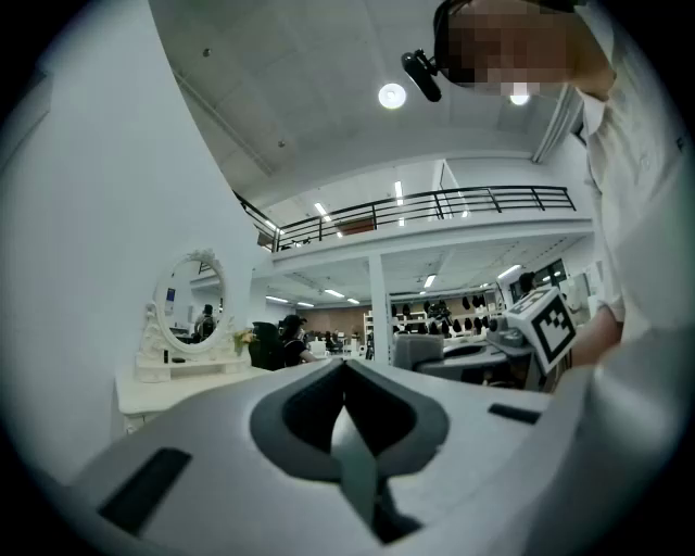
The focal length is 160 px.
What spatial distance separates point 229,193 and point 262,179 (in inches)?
171.41

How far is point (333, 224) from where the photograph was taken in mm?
3894

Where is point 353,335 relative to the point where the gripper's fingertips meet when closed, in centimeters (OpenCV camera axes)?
(26.7, 250.1, 678.3)

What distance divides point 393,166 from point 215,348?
4.934m

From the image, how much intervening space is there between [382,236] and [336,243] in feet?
3.193

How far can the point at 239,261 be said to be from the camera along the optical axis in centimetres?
129.4

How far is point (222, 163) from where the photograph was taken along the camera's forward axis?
3.740m

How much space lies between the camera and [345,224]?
3602 mm

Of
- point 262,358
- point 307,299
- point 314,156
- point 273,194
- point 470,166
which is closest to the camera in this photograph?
point 262,358

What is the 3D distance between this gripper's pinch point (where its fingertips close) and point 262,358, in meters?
1.596

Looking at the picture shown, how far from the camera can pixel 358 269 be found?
14.020 ft

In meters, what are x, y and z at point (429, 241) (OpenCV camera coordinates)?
(1.471, -0.628, 2.708)

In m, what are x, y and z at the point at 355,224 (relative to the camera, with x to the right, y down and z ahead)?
(0.195, -1.214, 3.666)

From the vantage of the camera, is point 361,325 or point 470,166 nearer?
point 470,166

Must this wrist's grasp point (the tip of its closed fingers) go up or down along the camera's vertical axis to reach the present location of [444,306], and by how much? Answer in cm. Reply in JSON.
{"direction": "down", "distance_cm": 46.4}

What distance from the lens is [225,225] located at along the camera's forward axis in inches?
46.02

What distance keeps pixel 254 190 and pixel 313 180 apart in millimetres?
2176

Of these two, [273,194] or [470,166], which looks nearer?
[470,166]

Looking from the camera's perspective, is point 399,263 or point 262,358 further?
point 399,263

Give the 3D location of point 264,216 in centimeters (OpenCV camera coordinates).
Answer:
(-214.5, -156.1, 383.9)

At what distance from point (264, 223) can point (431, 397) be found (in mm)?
4665

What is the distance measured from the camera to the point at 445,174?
3.539m

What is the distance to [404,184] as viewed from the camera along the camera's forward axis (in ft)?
14.289

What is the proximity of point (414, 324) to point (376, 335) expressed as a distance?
0.776 m

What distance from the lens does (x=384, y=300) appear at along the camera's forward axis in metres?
2.749

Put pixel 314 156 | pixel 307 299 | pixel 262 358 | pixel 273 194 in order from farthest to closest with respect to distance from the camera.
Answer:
pixel 307 299
pixel 273 194
pixel 314 156
pixel 262 358

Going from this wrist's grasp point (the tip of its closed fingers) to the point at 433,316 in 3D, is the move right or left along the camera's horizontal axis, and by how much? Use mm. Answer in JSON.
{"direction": "right", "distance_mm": 1461}
